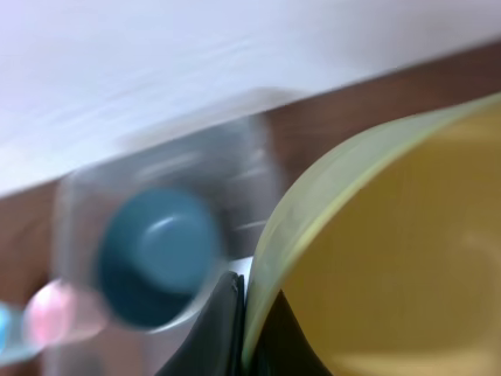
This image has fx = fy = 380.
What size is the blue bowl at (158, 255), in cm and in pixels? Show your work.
True span ≈ 16.2 cm
Edges: (116, 313), (195, 197)
Apparent span = √((195 − 116)² + (313 − 197)²) = 140 px
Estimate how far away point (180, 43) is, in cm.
41.0
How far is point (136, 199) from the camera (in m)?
0.472
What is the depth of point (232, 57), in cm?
44.5
